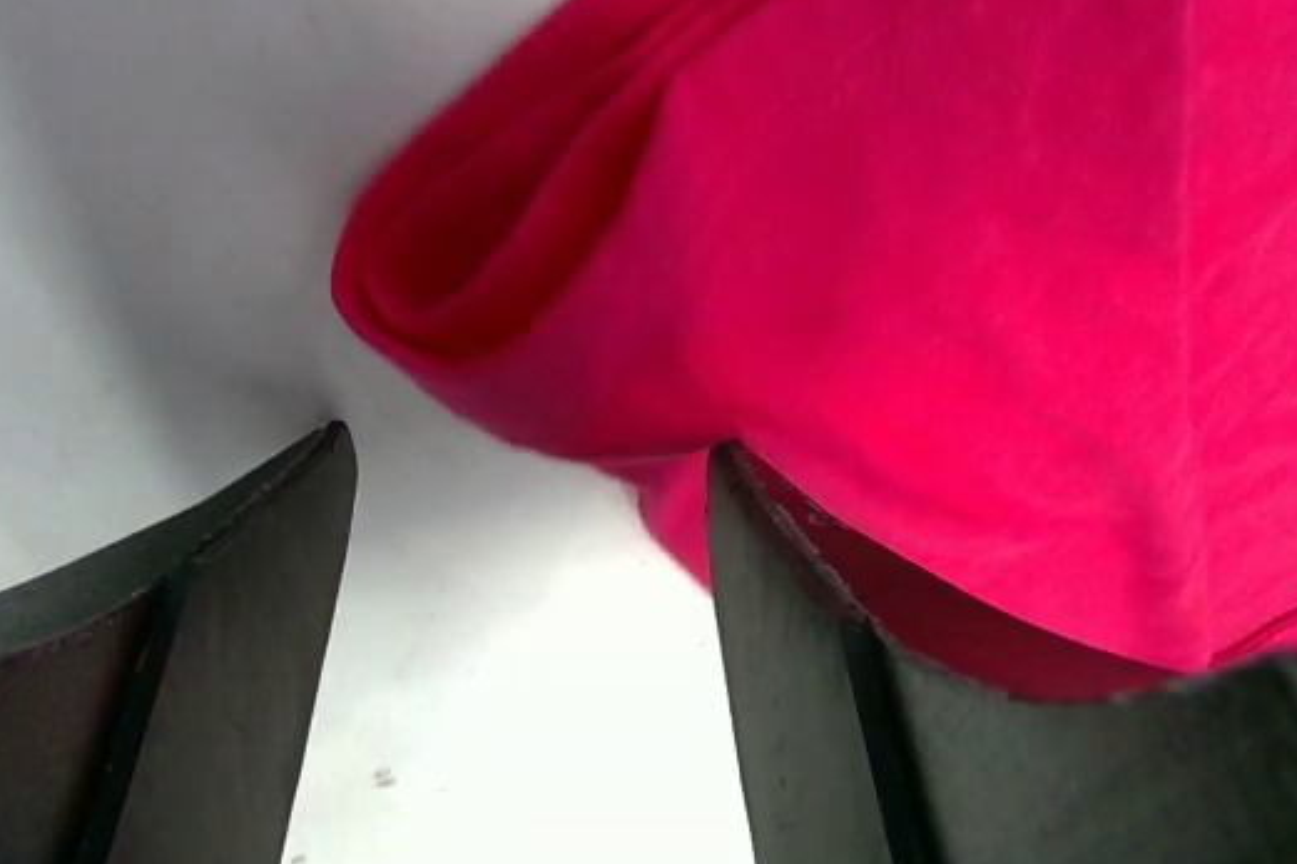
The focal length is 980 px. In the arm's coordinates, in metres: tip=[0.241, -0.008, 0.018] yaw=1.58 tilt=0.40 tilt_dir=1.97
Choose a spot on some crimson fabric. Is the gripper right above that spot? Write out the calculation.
Crimson fabric: pixel (932, 173)
Where the gripper would land: (512, 423)
Gap right in the picture ≈ 0.070 m
Gap up in the picture ≈ 0.031 m
Picture right, in the arm's axes = (cos(yaw), sin(yaw)) = (cos(1.58), sin(1.58)) = (-0.009, 1.000)
Picture up, in the arm's axes = (-sin(yaw), cos(yaw)) = (-1.000, -0.009)
Move = gap right × picture right + gap up × picture up = 0.070 × (-0.009, 1.000) + 0.031 × (-1.000, -0.009) = (-0.032, 0.070) m
Goal = tip + move = (0.241, -0.008) + (-0.032, 0.070) = (0.209, 0.062) m
Length of the move = √((-0.032)² + 0.070²) = 0.077 m
Lined up (within 0.02 m)? 0.077 ≥ 0.02, so no
